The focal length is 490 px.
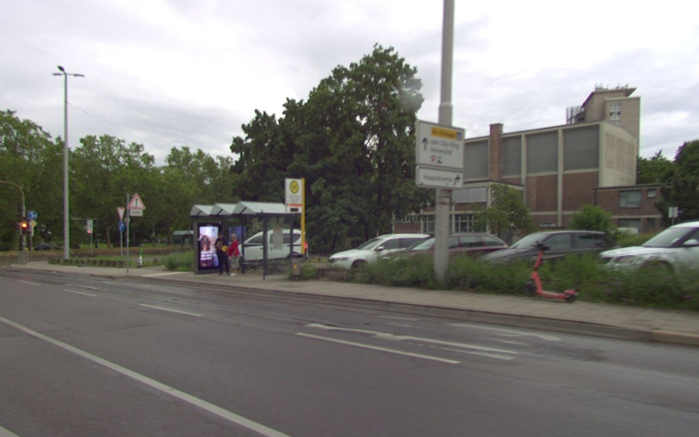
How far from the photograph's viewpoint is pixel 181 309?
38.2 ft

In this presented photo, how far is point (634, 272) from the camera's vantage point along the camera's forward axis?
1130cm

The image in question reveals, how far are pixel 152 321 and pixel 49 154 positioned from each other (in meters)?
49.5

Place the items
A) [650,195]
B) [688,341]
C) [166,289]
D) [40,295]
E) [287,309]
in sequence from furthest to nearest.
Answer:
[650,195] → [166,289] → [40,295] → [287,309] → [688,341]

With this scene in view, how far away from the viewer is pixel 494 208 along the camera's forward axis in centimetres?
3775

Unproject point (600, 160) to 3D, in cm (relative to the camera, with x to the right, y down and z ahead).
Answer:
(3229, -725, 6750)

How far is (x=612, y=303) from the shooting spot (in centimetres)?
1047

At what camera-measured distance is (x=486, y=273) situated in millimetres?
12547

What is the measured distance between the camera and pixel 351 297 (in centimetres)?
1232

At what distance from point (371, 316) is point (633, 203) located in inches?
2394

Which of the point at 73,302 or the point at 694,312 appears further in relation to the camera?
the point at 73,302

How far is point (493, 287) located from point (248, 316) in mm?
6060

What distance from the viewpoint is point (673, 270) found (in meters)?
10.0

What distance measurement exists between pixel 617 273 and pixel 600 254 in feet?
2.76

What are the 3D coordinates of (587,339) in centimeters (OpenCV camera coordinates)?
(380, 189, 821)

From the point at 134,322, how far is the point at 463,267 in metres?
8.33

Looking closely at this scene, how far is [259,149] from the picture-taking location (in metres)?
48.7

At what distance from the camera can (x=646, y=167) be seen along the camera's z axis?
82587mm

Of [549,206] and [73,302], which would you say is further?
[549,206]

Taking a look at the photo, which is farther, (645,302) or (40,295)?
(40,295)

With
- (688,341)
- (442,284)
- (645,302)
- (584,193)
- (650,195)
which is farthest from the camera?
(584,193)

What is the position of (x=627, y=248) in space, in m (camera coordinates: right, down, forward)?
(6.52, 0.71, 12.29)

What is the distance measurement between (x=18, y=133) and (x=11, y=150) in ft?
6.21
